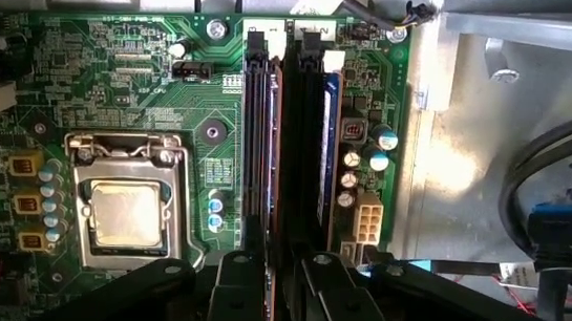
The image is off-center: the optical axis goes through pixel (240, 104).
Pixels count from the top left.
[request] How is the square silver processor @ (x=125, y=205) positioned relative to the camera? Give its x, y, z in mm, where the axes are x right, y down, z forward.
[reply] (-51, 44, 182)
[request] Find the CPU socket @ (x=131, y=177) in the camera frame (x right, y down, z forward) and report its coordinates in mm.
[reply] (-47, 32, 178)
